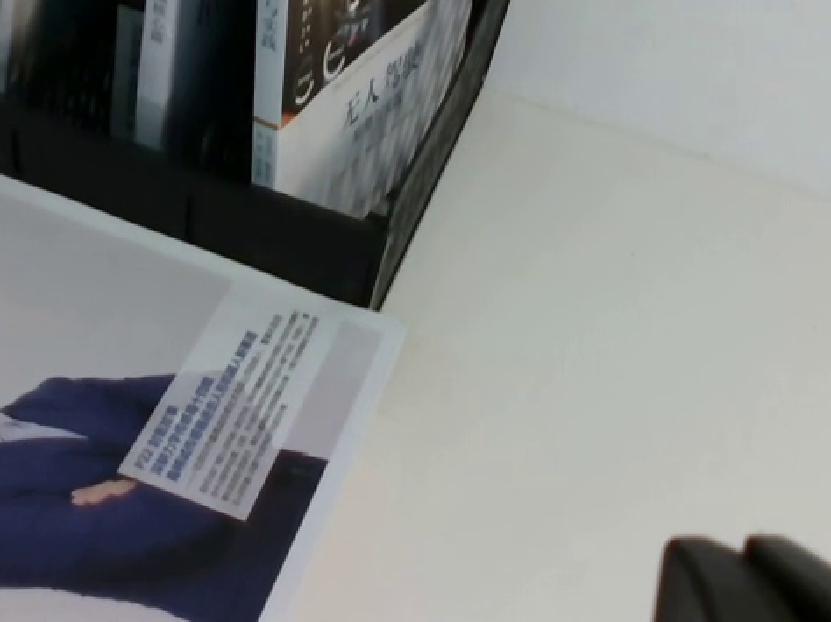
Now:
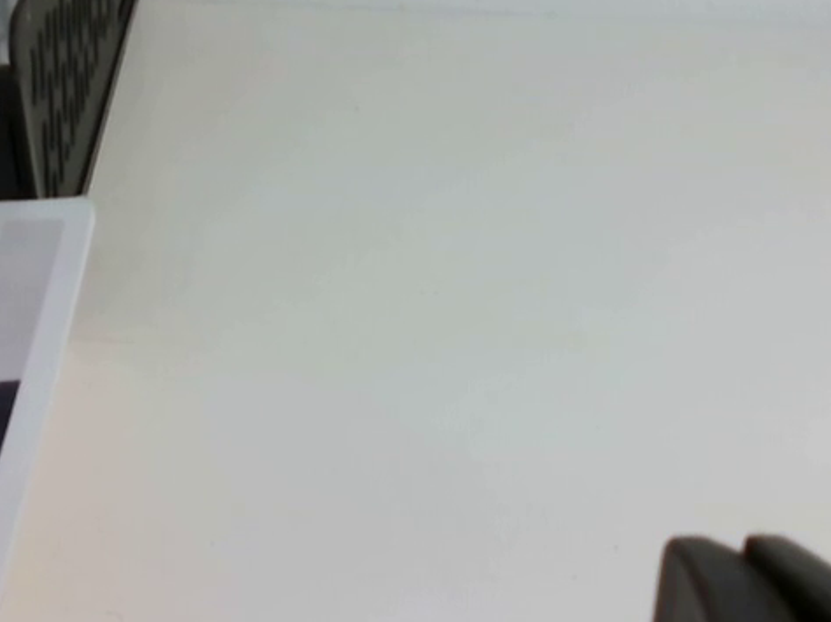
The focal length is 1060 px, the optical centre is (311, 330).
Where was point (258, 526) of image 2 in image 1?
[453, 603]
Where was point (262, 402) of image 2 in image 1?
[482, 504]
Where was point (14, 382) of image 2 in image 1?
[324, 461]
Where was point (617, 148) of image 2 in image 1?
out of view
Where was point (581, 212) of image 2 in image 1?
[791, 416]
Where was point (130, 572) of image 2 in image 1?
[358, 605]
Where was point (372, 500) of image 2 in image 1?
[540, 613]
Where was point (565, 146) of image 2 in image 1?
[802, 346]
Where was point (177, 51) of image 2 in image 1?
[501, 155]
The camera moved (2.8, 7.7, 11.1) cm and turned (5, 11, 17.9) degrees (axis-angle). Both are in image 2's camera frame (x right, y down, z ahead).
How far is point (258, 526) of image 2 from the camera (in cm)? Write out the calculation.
Same point in image 1: (453, 603)
Lens distortion: small
Corrected for the turn = (453, 603) rotated by (-5, -11, -17.9) degrees = (345, 672)
Parallax in y = 672 − 526 = 146 px
Pixels from centre = 672 − 330 = 342 px
Depth = (focal length × move down − pixels from centre × move ahead) ÷ parallax = (1060 × 7.7 − 342 × 11.1) ÷ 146 = (8162 − 3796.2) ÷ 146 = 4365.8 ÷ 146 = 29.9 cm
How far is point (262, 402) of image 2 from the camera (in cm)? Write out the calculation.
Same point in image 1: (482, 504)
Lens distortion: small
Corrected for the turn = (482, 504) rotated by (-5, -11, -17.9) degrees = (341, 566)
Parallax in y = 566 − 402 = 164 px
Pixels from centre = 566 − 330 = 236 px
Depth = (focal length × move down − pixels from centre × move ahead) ÷ parallax = (1060 × 7.7 − 236 × 11.1) ÷ 164 = (8162 − 2619.6) ÷ 164 = 5542.4 ÷ 164 = 33.8 cm
